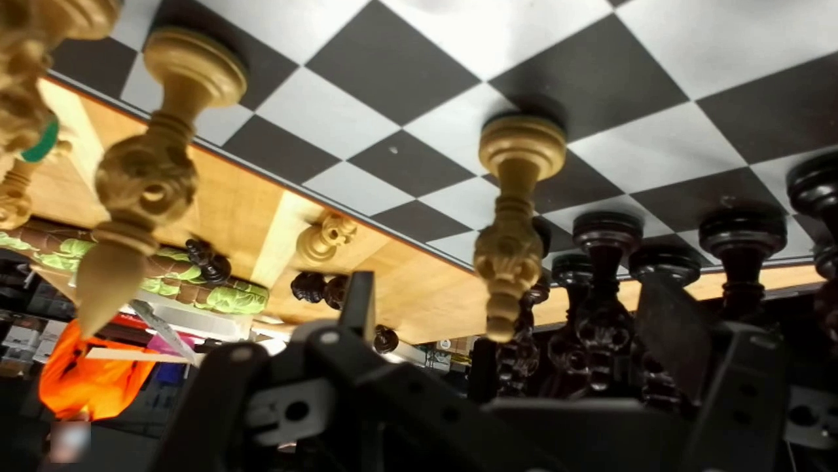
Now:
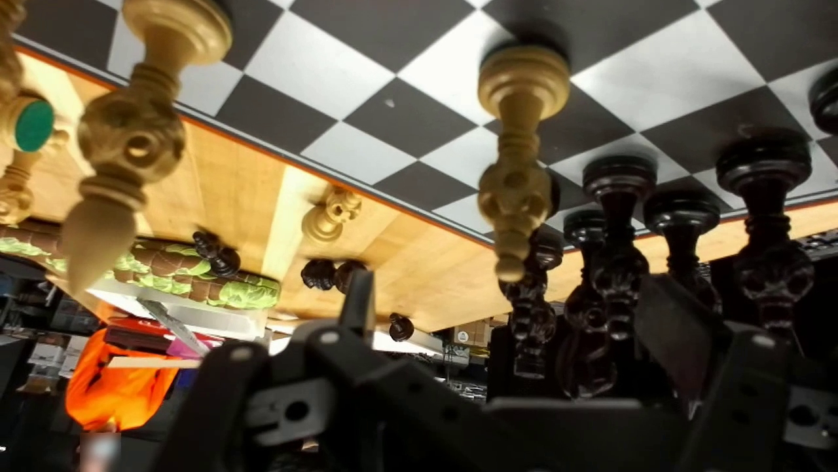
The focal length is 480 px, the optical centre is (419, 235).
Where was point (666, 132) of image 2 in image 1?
[654, 196]
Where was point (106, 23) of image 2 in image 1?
[125, 60]
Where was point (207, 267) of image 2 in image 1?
[197, 273]
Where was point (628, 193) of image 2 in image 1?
[615, 247]
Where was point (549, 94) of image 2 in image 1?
[546, 161]
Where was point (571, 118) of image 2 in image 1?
[565, 176]
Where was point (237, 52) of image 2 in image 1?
[250, 96]
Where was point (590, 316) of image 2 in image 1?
[573, 358]
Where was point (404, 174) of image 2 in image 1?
[402, 210]
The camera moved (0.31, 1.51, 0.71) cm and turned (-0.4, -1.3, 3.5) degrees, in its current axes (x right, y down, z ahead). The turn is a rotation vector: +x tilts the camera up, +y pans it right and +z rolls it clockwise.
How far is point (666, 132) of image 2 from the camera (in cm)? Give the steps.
Same point in image 1: (654, 196)
Lens distortion: small
Without the rotation = (654, 196) rotated by (0.4, 1.3, -3.5) degrees = (665, 177)
Parallax in y = 177 - 132 = 45 px
Pixels from centre = 177 - 235 = -58 px
Depth = (focal length × move down - pixels from centre × move ahead) / parallax = (480 × 1.51 - (-58) × 0.71) / 45 = (724.8 - (-41.18)) / 45 = 765.98 / 45 = 17.0 cm
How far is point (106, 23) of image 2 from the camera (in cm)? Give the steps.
Same point in image 1: (125, 60)
Lens distortion: small
Without the rotation = (125, 60) rotated by (0.4, 1.3, -3.5) degrees = (129, 76)
Parallax in y = 76 - 23 = 53 px
Pixels from centre = 76 - 235 = -159 px
Depth = (focal length × move down - pixels from centre × move ahead) / parallax = (480 × 1.51 - (-159) × 0.71) / 53 = (724.8 - (-112.89)) / 53 = 837.69 / 53 = 15.8 cm
